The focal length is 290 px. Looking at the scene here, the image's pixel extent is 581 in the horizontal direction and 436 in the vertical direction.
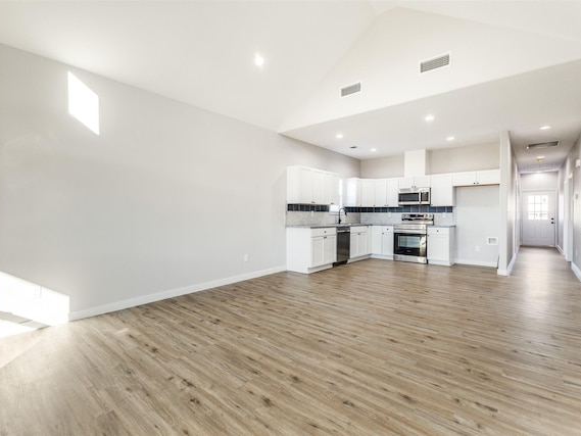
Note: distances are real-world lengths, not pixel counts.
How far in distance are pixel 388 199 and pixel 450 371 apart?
19.2ft

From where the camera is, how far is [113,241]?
3.58 metres

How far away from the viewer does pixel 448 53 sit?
3748mm

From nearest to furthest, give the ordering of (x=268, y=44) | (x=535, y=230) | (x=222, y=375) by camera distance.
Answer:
1. (x=222, y=375)
2. (x=268, y=44)
3. (x=535, y=230)

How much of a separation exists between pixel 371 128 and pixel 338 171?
2.33 m

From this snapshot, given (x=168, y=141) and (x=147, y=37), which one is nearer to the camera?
(x=147, y=37)

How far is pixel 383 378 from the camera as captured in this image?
2.12m

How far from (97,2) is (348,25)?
3.04 meters

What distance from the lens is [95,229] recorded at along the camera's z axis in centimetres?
342

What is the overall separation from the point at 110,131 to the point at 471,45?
4.48m

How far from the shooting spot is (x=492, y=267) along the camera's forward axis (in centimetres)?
654

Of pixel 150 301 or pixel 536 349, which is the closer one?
pixel 536 349

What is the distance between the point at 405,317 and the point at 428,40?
352 centimetres

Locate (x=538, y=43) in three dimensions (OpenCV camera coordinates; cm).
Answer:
(263, -186, 316)

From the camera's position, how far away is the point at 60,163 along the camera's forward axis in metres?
3.16

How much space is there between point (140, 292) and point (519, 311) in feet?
15.5

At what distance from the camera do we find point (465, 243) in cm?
695

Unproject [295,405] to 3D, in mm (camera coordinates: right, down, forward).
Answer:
(31, 1161, 1815)

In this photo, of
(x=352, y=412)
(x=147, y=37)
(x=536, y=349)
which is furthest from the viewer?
(x=147, y=37)

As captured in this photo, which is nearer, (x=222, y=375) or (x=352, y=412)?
(x=352, y=412)

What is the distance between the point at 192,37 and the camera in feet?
11.2

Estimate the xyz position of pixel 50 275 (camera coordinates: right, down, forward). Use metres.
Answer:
(-2.56, 0.61, 3.09)

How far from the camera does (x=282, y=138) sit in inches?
236
